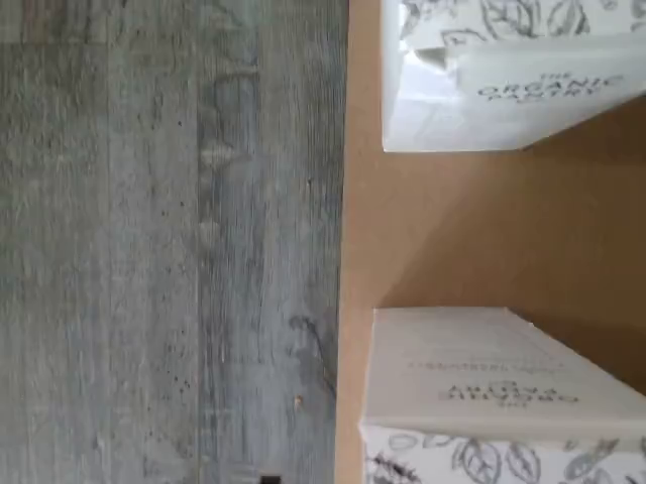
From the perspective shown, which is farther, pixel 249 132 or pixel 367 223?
pixel 249 132

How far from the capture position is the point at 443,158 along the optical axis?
11.62 inches

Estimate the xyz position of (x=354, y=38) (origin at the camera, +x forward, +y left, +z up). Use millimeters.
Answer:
(297, -11, 104)

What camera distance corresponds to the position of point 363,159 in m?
0.300

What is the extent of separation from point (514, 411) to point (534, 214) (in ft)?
0.600

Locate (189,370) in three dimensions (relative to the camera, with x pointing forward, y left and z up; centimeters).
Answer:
(38.3, 8.9, -7.4)

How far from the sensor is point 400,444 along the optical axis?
0.390 feet

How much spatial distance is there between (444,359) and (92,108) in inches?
11.50

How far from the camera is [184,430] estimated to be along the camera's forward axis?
38.5 centimetres

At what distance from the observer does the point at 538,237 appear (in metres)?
0.292

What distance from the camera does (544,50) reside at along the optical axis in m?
0.114

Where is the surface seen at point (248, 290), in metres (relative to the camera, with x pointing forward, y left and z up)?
(0.378, 0.052, -0.024)

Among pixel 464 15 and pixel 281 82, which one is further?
pixel 281 82

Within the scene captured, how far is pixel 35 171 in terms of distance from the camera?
37.9 centimetres

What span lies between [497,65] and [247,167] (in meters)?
0.268

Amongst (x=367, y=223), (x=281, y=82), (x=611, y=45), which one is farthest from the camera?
(x=281, y=82)

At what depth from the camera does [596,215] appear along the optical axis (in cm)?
28.8

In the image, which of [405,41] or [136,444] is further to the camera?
[136,444]

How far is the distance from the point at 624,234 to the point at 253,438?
0.244m

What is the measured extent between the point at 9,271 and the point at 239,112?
17.5 centimetres

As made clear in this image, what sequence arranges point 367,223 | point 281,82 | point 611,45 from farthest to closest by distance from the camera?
point 281,82 > point 367,223 > point 611,45

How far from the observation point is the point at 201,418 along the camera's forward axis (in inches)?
15.14

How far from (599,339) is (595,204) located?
0.210ft
